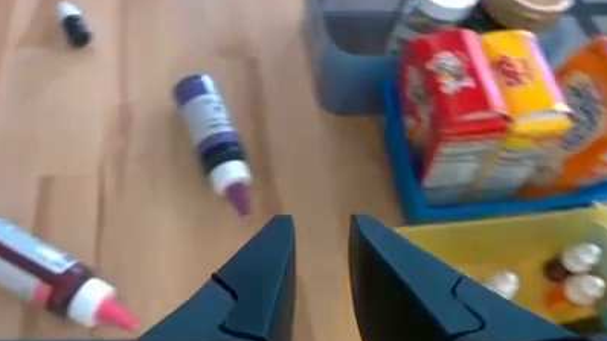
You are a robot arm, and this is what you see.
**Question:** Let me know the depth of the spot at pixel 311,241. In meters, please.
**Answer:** 0.36 m

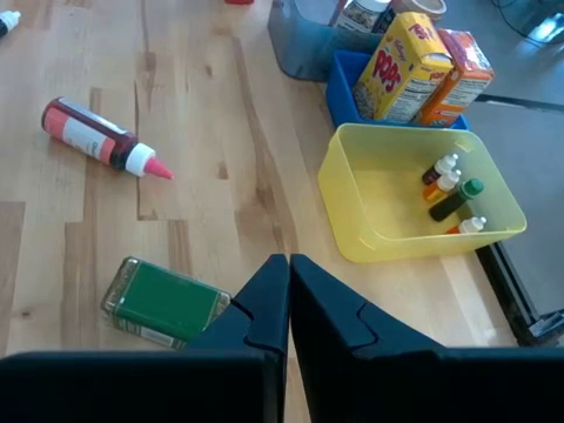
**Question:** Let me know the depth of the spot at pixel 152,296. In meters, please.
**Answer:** 0.26 m

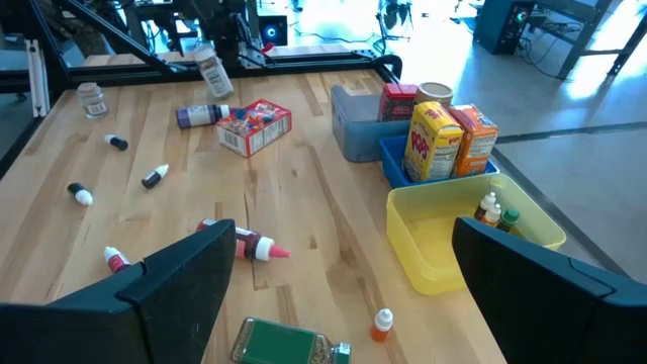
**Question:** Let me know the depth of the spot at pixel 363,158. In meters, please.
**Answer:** 0.55 m

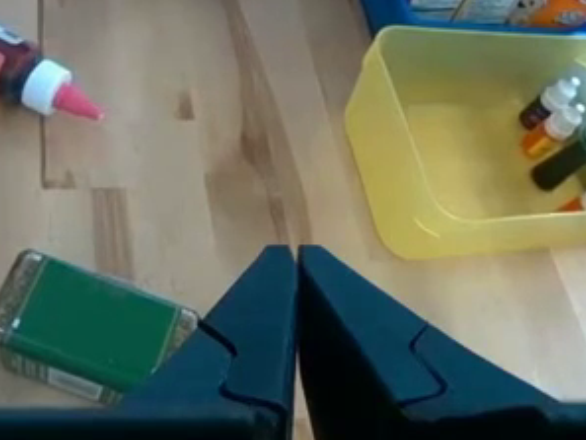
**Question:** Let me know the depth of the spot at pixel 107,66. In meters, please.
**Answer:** 0.37 m

